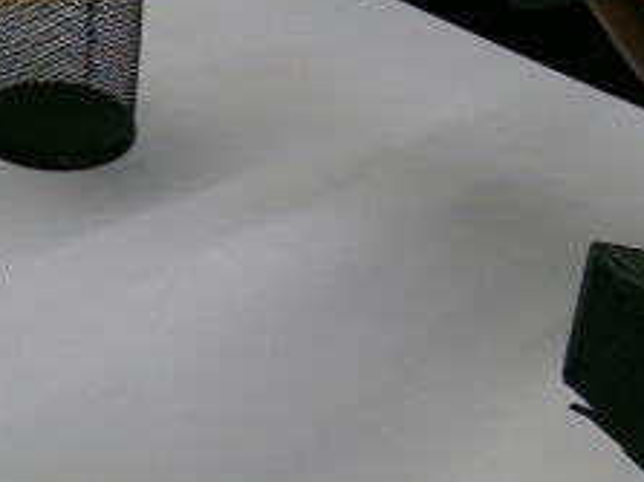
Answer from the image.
the point at x=50, y=391 camera range	19.8 cm
the point at x=235, y=191 camera range	31.7 cm
the point at x=298, y=18 camera range	53.9 cm
the point at x=163, y=307 camera range	24.2 cm
the point at x=73, y=137 camera range	28.7 cm
the point at x=399, y=261 camera range	30.7 cm
the point at x=122, y=194 camera depth	29.2 cm
